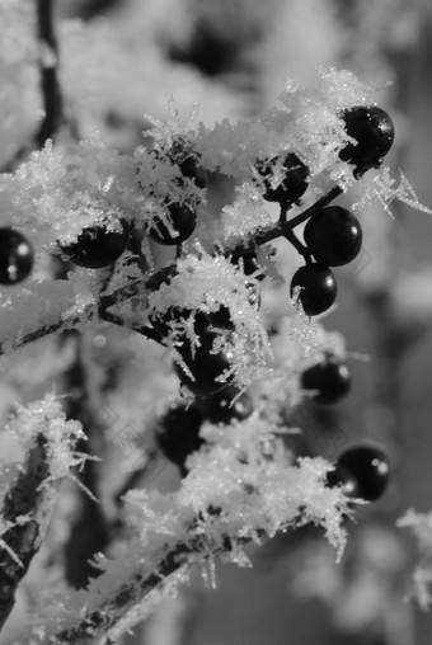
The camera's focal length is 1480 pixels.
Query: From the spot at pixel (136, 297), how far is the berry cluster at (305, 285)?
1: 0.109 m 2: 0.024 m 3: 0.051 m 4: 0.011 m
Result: 2: 0.024 m
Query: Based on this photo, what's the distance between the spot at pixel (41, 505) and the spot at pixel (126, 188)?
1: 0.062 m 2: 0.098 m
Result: 1: 0.062 m
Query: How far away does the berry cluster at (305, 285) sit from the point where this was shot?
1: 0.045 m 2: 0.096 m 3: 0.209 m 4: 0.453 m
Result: 3: 0.209 m
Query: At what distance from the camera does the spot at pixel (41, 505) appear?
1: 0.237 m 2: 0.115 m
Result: 1: 0.237 m
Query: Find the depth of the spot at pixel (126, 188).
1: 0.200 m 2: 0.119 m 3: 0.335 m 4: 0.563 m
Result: 1: 0.200 m
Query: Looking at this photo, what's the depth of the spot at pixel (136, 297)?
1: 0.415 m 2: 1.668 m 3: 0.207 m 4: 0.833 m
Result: 3: 0.207 m
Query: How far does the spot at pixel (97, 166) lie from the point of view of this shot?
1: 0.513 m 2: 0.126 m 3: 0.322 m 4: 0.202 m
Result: 4: 0.202 m
